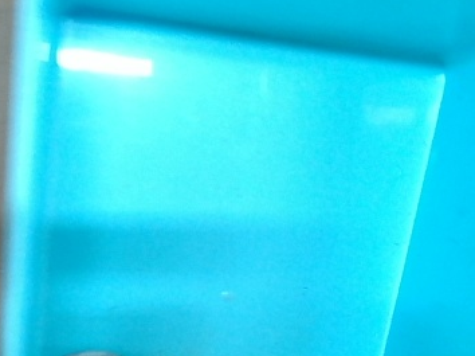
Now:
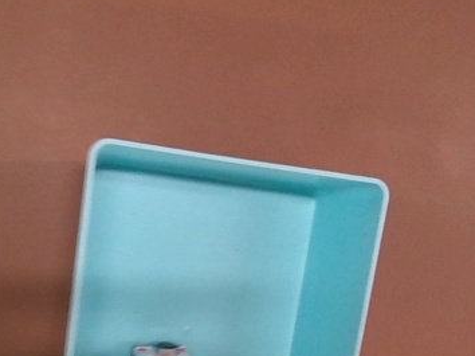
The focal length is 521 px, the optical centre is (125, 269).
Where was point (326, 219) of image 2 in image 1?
[471, 100]
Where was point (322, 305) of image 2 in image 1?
[459, 251]
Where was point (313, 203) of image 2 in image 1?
[442, 79]
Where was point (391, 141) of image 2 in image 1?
out of view
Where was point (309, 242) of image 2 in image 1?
[427, 146]
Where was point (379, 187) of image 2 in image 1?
out of view
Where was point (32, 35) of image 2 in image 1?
out of view
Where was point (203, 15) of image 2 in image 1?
out of view
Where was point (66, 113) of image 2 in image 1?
out of view
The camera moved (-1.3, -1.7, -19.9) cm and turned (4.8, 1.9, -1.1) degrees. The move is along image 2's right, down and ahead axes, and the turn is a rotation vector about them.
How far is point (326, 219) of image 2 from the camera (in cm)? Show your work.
In image 1: (471, 100)
Lens distortion: too large to triangulate
Estimated depth ≈ 48.6 cm
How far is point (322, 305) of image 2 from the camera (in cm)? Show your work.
In image 1: (459, 251)
Lens distortion: too large to triangulate
Estimated depth ≈ 47.9 cm
